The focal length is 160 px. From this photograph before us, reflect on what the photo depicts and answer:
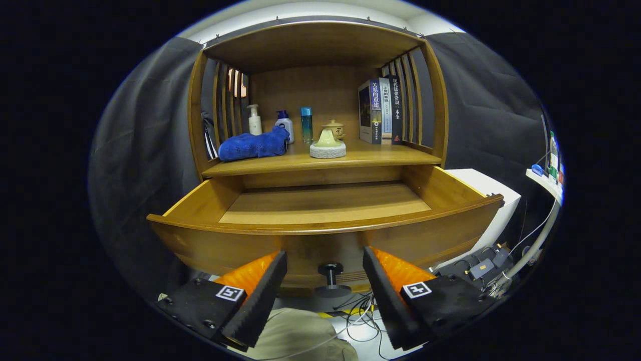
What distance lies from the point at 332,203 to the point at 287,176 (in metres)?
0.16

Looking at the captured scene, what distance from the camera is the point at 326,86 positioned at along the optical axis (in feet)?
1.67

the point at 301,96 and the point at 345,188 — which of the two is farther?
the point at 301,96

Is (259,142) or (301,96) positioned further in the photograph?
(301,96)

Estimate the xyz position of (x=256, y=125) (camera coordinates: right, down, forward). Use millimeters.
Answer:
(-243, -247, 492)

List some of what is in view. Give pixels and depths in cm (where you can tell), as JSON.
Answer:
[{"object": "drawer", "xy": [320, 236], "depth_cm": 12.9}, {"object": "knob", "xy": [330, 277]}, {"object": "countertop", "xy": [360, 155], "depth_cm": 33.1}]

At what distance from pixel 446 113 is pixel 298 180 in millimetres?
429

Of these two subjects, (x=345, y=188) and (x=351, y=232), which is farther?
(x=345, y=188)

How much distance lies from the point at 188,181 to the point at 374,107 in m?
1.30

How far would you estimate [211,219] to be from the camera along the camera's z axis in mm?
282

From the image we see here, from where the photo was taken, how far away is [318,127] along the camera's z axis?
58.4cm

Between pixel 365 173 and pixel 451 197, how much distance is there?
0.832 ft

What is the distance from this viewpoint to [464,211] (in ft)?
0.43

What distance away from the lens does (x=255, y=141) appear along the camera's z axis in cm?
33.7

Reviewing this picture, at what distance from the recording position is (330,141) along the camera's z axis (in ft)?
1.04

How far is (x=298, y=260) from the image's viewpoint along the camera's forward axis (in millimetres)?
141

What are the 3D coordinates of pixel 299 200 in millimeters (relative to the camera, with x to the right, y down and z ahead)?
(-65, 37, 388)

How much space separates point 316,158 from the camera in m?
0.32
